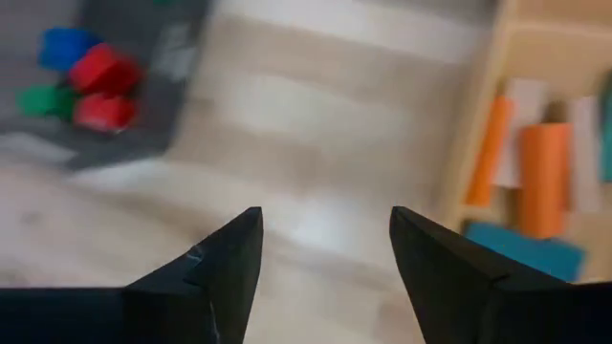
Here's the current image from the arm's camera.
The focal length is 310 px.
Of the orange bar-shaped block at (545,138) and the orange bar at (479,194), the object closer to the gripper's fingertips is the orange bar.
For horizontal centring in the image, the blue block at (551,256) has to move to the left.
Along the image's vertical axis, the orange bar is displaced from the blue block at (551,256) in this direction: up.
